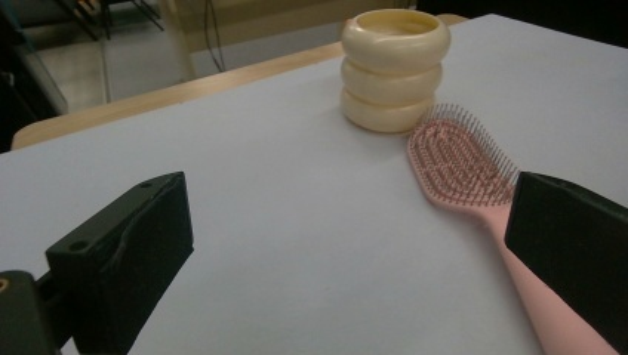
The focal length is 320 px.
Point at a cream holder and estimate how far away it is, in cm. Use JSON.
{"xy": [396, 40], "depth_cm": 27.7}
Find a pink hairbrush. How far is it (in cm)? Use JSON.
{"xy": [465, 172], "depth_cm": 28.0}
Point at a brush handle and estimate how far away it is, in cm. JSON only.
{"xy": [568, 336], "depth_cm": 17.4}
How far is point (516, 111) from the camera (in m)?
0.364
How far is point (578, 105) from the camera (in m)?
0.366
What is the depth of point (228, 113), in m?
0.385
